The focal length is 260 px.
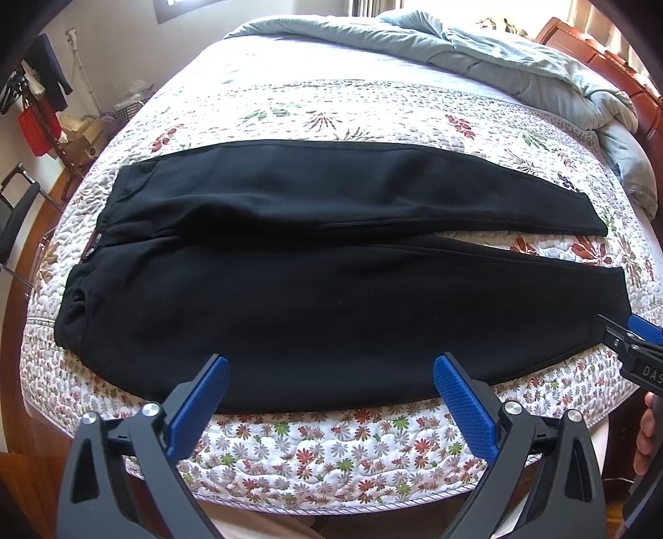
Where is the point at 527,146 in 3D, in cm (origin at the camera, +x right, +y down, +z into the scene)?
(44.3, -30.6, 38.0)

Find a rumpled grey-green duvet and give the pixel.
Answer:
(497, 54)

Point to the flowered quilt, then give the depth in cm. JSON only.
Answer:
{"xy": [332, 104], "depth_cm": 42.7}

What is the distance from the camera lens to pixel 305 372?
203mm

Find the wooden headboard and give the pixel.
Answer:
(612, 58)

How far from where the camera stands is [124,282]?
0.219m

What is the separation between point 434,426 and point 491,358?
0.088m

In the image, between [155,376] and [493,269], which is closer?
[155,376]

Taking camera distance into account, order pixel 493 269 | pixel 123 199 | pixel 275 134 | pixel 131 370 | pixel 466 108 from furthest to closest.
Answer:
pixel 466 108, pixel 275 134, pixel 123 199, pixel 493 269, pixel 131 370

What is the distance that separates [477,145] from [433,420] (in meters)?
0.448

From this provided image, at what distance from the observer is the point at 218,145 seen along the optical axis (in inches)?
13.10

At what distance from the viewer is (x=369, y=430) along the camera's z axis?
0.189 meters

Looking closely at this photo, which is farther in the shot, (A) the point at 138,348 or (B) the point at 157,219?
(B) the point at 157,219

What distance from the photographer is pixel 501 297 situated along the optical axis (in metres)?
0.231

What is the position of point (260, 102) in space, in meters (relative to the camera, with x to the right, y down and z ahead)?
(-0.153, -0.390, 0.437)

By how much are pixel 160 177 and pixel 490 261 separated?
0.462 metres

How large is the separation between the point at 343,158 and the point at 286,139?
0.331 feet

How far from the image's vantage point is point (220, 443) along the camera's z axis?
17.7 cm

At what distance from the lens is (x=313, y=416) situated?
194mm

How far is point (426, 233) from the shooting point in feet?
0.863
